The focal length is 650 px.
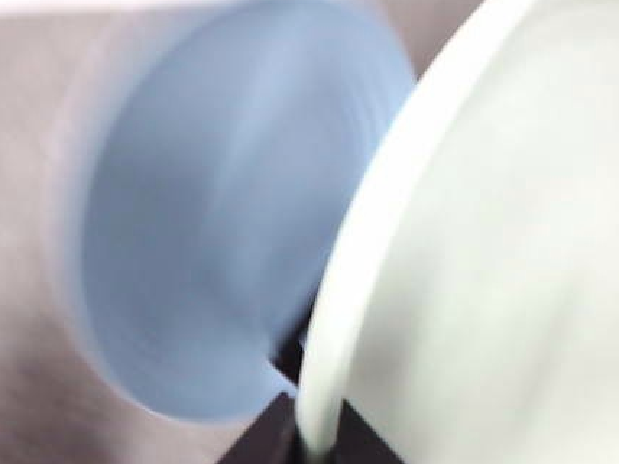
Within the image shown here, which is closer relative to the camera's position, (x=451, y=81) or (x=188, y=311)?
(x=451, y=81)

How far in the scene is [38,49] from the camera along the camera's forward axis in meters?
0.583

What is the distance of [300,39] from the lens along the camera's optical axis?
29.7 cm

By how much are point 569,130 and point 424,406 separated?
69 millimetres

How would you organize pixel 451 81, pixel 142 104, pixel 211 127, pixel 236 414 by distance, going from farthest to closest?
pixel 236 414 > pixel 211 127 > pixel 142 104 > pixel 451 81

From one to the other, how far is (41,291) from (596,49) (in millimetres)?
412

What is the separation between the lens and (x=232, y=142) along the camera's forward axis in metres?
0.304

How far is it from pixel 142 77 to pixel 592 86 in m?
0.172

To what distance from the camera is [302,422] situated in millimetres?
101

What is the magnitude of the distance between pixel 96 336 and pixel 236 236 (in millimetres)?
86

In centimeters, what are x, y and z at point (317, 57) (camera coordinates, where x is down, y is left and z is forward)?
(-8.1, -0.4, 30.7)

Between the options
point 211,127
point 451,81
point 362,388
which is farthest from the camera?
point 211,127

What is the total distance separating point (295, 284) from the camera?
34.1 cm

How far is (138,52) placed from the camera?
0.820 feet

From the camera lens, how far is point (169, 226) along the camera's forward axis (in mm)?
295

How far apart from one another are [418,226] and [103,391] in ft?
1.091

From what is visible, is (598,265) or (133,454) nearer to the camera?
(598,265)

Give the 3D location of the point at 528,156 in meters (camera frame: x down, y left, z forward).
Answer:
(-0.016, -0.047, 0.141)

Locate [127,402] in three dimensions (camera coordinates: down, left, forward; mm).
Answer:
(105, 111, 398)

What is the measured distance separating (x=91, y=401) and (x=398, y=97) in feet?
0.856

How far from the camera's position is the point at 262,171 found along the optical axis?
1.057 ft

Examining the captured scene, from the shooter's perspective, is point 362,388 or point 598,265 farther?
point 598,265

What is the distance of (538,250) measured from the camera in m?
0.154
